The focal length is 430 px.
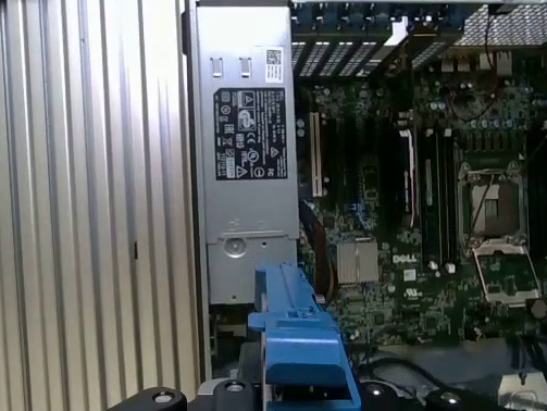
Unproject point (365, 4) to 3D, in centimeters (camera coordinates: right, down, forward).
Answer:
(6.6, -14.3, 31.8)

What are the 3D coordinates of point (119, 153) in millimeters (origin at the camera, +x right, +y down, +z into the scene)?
(-169, -56, 468)

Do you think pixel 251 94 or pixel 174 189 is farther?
pixel 174 189

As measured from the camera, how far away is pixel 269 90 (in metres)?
0.31

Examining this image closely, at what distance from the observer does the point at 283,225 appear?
12.01 inches

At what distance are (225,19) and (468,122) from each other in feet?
0.99

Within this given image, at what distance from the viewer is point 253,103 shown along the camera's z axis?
0.31m

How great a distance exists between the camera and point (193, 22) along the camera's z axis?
0.992 ft

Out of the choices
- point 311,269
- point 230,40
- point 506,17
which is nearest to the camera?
point 230,40

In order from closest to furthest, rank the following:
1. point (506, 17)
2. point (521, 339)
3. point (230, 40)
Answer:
point (230, 40) < point (506, 17) < point (521, 339)

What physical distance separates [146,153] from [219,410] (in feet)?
1.33

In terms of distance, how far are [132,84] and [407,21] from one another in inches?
11.34

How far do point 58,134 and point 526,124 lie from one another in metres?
0.51

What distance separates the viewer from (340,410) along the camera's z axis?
0.340 ft

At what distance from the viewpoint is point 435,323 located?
1.539 feet

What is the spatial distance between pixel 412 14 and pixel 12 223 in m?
0.44

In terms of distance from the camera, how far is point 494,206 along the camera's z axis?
0.48 metres

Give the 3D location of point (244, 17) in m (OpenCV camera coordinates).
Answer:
(-0.021, -0.131, 0.308)

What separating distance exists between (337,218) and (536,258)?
230 millimetres

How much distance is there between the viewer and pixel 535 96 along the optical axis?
49.2cm

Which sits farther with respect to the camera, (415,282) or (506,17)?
(415,282)

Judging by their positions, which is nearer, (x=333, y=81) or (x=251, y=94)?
(x=251, y=94)

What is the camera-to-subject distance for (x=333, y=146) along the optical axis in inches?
18.14
